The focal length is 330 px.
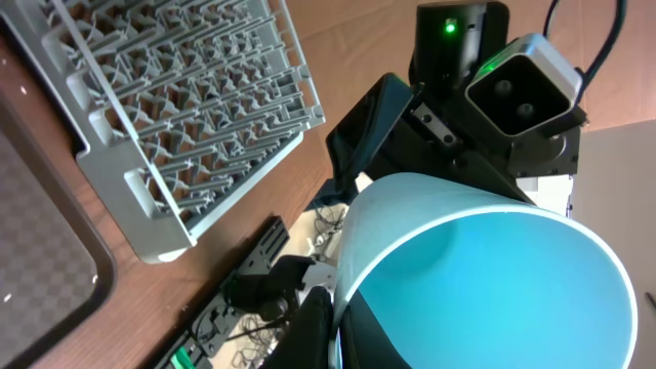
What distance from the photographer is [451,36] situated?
9.67 inches

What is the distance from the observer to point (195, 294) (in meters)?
0.51

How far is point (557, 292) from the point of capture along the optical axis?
0.11m

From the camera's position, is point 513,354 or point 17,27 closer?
point 513,354

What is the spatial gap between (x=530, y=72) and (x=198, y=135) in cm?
49.2

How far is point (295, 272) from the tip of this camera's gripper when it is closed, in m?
0.40

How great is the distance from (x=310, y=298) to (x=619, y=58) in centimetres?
89.5

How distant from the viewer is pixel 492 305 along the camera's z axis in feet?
0.43

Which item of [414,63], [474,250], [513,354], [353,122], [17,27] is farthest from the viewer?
[17,27]

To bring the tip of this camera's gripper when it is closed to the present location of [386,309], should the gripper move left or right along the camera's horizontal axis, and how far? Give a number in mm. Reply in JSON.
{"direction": "right", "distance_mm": 25}

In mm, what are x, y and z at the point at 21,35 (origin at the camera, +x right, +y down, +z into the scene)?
(-303, -147, 323)

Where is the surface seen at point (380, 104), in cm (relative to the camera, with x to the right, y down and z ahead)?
(2.8, -4.5, 18.5)

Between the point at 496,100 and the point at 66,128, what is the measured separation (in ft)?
1.45

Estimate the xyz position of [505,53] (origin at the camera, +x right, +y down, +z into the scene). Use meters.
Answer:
(0.095, -0.071, 0.179)

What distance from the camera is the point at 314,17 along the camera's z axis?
847mm

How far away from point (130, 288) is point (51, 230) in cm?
11.8

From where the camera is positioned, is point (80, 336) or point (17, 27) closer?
point (17, 27)

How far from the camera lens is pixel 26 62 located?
0.35 meters

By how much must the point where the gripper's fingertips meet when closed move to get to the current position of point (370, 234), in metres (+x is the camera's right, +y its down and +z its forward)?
(0.012, -0.020, -0.003)

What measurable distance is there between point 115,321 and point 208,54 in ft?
1.45

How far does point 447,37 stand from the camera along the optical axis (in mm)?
247

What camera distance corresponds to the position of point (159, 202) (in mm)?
404

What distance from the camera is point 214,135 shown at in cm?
56.8

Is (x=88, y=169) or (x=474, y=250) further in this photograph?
(x=88, y=169)

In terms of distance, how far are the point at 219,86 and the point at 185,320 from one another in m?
0.40

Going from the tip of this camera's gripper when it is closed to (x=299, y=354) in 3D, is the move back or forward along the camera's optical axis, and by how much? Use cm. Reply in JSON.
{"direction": "back", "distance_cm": 3.5}

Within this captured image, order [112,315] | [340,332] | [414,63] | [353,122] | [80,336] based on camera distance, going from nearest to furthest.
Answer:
[340,332]
[353,122]
[414,63]
[80,336]
[112,315]
